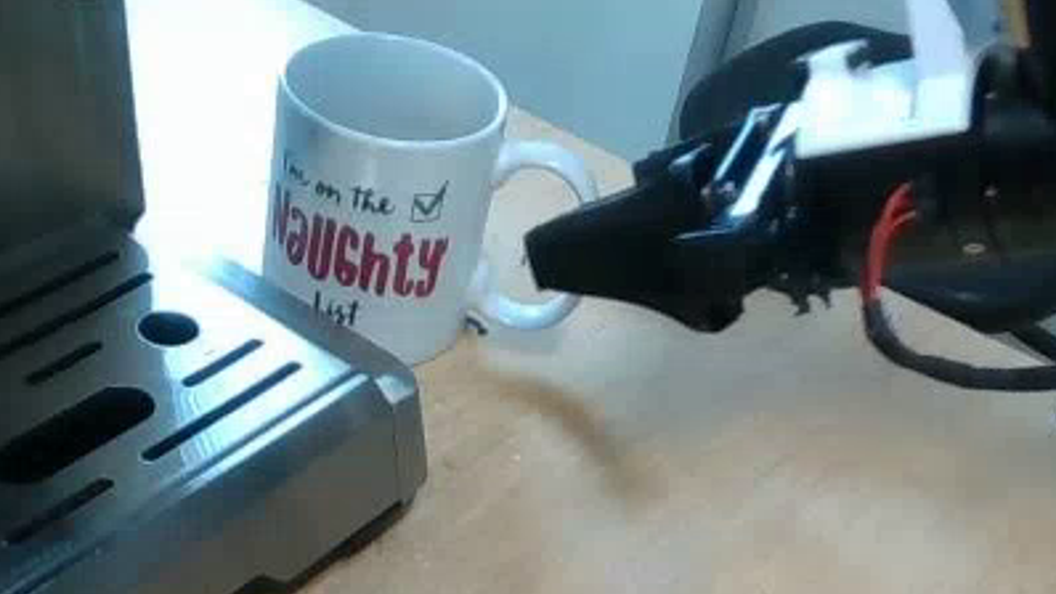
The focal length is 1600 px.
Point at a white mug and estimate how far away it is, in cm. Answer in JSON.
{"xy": [394, 152], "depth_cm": 53.0}
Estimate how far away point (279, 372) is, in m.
0.488
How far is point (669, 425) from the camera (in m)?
0.595
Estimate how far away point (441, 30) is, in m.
1.504
